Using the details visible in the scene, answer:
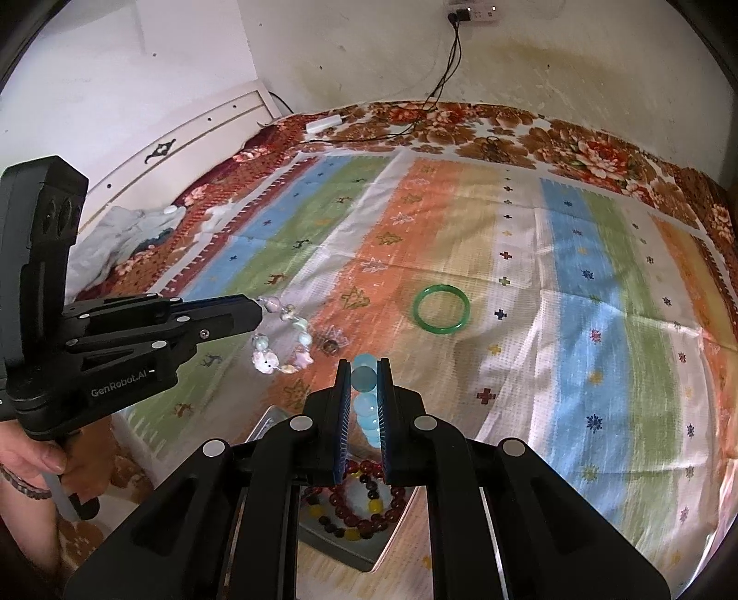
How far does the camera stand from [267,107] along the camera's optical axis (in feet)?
3.434

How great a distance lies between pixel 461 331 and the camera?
32.7cm

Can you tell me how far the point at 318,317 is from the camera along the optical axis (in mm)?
373

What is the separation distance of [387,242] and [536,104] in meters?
0.816

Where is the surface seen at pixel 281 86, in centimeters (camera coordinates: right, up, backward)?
(-40.5, 100.9, -99.6)

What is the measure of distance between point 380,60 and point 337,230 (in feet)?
2.719

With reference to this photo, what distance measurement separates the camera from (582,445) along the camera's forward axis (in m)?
0.205

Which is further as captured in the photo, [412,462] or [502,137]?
[502,137]

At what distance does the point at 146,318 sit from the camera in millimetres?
131

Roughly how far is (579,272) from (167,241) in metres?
0.895

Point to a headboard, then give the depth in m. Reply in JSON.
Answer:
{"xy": [185, 139], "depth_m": 0.783}

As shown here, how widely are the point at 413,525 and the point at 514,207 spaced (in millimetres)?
537

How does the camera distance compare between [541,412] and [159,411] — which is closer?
[541,412]

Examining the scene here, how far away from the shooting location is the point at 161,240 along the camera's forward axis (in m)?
0.594

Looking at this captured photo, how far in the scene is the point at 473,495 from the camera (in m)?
0.047

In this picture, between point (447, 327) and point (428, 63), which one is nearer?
point (447, 327)

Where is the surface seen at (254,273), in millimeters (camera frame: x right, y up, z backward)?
(-192, 50, -453)

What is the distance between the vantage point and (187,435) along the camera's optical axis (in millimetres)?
269
